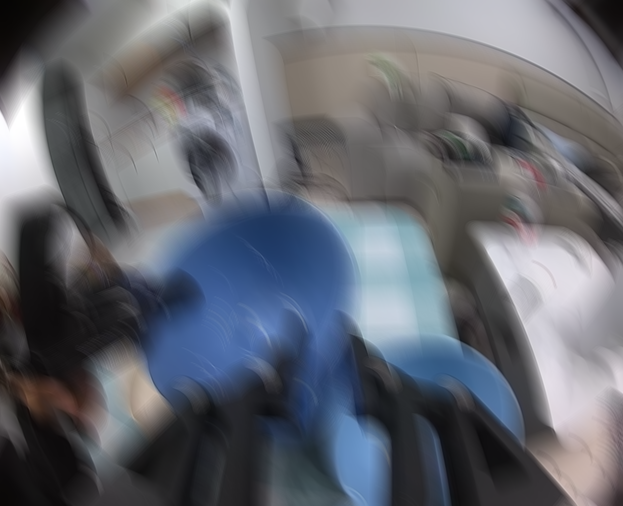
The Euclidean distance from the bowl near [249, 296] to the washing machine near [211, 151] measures 60.5 inches.
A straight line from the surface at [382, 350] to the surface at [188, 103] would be 77.4 inches long.
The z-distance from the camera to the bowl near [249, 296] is 8.3 inches.
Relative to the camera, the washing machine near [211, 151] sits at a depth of 52.4 inches.
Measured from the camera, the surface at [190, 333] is 6.8 inches away.
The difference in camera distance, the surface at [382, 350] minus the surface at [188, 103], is -37.1 inches.
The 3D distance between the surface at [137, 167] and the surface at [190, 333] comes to 98.7 inches.
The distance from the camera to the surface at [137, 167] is 65.4 inches.
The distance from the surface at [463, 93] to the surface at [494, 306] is 48.3 inches.
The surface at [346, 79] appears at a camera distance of 55.8 inches.
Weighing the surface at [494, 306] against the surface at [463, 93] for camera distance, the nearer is the surface at [494, 306].
